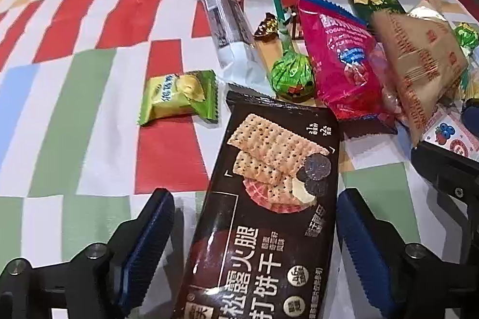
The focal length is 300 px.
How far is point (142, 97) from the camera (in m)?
0.162
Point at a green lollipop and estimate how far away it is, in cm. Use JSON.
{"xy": [290, 73], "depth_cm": 15.0}
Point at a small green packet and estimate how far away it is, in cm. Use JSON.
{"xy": [182, 95], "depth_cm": 14.6}
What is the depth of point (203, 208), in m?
0.114
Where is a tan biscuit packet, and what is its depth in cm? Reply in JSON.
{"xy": [418, 64], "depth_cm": 12.1}
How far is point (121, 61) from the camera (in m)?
0.180
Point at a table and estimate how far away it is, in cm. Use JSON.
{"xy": [18, 88], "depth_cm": 16.7}
